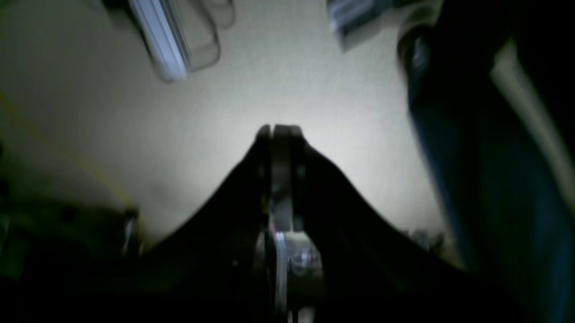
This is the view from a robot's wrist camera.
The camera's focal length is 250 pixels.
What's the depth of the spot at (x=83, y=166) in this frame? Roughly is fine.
102 centimeters

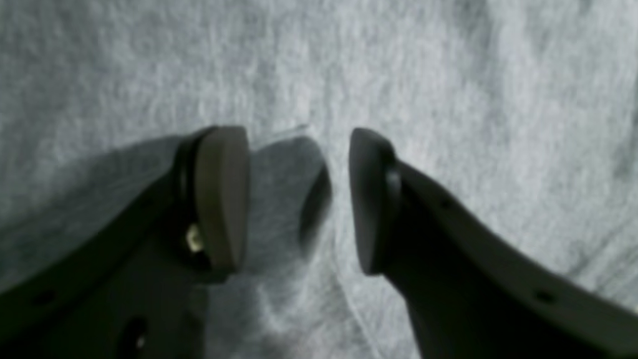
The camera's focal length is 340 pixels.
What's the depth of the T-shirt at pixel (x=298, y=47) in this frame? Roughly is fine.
13 centimeters

